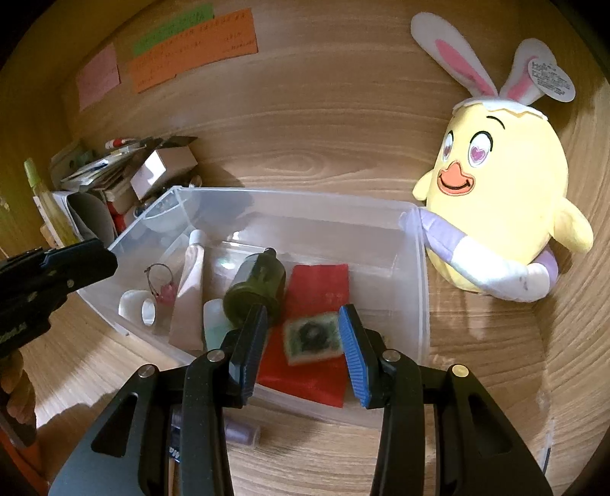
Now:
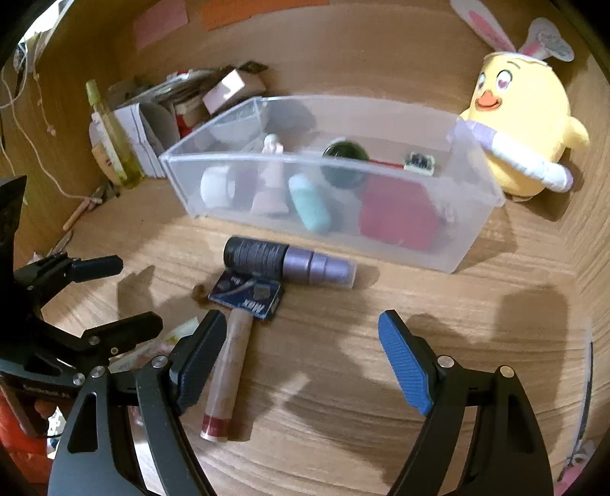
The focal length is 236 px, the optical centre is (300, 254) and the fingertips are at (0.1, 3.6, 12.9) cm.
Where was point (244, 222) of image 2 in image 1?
[166, 353]
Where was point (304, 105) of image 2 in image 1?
[226, 199]
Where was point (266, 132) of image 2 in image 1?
[193, 224]
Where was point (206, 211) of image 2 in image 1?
[133, 334]
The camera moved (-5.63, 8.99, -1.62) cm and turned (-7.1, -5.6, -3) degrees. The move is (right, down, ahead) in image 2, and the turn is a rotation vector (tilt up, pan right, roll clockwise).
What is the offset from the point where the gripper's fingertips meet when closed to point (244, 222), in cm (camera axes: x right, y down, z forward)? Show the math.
Match in image 1: (166, 353)
Lens distortion: too large to triangulate
Depth by eye ≈ 20.7 cm
Right of the camera = (x − centre x) × depth ÷ focal length = (244 − 300) × 20.7 ÷ 236 = -4.9 cm
Down from the camera = (y − centre y) × depth ÷ focal length = (222 − 254) × 20.7 ÷ 236 = -2.8 cm
From the fingertips = (right, down, depth) − fingertips = (-4.9, -2.8, 20.7) − (0.1, 3.6, 12.9) = (-5.0, -6.4, 7.8) cm
Between the fingers? no
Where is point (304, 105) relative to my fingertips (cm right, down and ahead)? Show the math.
Match in image 1: (226, 199)
Lens distortion: too large to triangulate
Depth by eye ≈ 24.0 cm
Right of the camera ≈ 0.6 cm
Down from the camera ≈ -17.6 cm
From the fingertips = (right, down, depth) − fingertips = (0.6, -17.6, 24.0) − (0.1, 3.6, 12.9) = (0.5, -21.2, 11.1) cm
Between the fingers? no
